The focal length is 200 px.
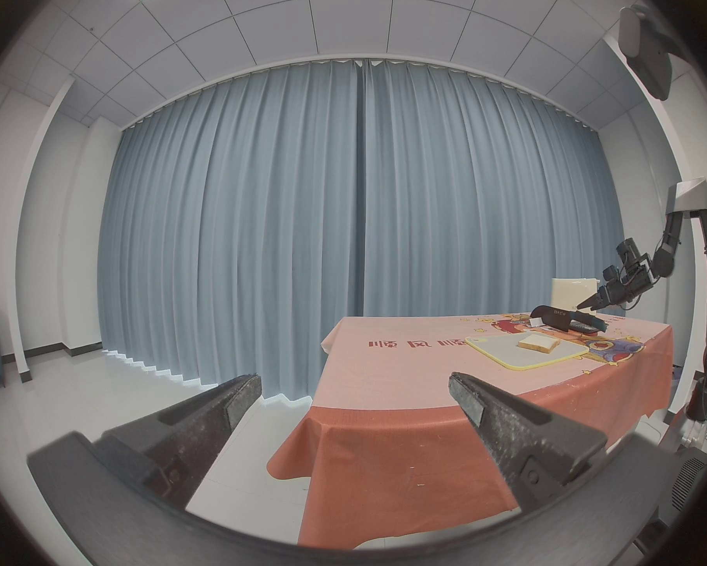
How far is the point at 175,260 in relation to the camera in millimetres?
1273

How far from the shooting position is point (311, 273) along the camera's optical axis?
125.2 centimetres

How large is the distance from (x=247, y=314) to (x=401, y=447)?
134.5 cm

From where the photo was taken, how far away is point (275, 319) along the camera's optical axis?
1291 mm

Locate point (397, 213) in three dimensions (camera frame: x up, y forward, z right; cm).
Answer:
(43.0, 121.3, 27.2)

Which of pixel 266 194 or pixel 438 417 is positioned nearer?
pixel 438 417

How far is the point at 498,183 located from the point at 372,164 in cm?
94.5

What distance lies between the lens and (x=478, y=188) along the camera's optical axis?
1.217 metres

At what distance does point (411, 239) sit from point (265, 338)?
115.8 cm

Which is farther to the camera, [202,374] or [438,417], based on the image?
[202,374]

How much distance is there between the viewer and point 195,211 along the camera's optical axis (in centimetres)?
125.9

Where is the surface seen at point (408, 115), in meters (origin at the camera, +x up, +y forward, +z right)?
(1.259, 1.232, 0.424)

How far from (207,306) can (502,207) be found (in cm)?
223.9

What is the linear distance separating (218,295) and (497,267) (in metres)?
1.973

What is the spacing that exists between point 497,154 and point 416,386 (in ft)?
5.940

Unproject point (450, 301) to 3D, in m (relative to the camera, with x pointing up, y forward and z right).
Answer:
(-0.122, 1.253, 0.627)

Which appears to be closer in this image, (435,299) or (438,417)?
(438,417)

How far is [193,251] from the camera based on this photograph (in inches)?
49.92

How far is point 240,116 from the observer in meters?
1.236

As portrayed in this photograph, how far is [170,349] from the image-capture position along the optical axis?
4.252ft

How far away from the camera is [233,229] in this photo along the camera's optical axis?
4.131 feet
